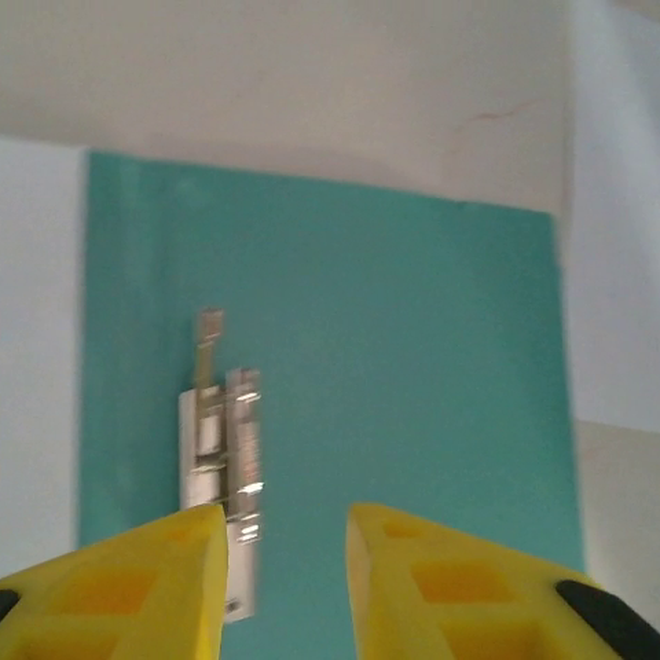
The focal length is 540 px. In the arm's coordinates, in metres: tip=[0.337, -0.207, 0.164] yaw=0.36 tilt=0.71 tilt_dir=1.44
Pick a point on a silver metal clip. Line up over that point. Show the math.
Silver metal clip: at (219, 440)
Where the gripper would land: (155, 467)
Offset right in the picture ≈ 0.027 m
Offset up in the picture ≈ 0.010 m
Picture right, in the arm's axes = (cos(yaw), sin(yaw)) = (cos(0.36), sin(0.36)) = (0.936, 0.352)
Picture up, in the arm's axes = (-sin(yaw), cos(yaw)) = (-0.352, 0.936)
Move = offset right × picture right + offset up × picture up = 0.027 × (0.936, 0.352) + 0.010 × (-0.352, 0.936) = (0.022, 0.019) m
Target = tip + move = (0.337, -0.207) + (0.022, 0.019) = (0.359, -0.188) m
Distance to move = √(0.022² + 0.019²) = 0.029 m
Already lined up (within 0.02 m)? 0.029 ≥ 0.02, so no
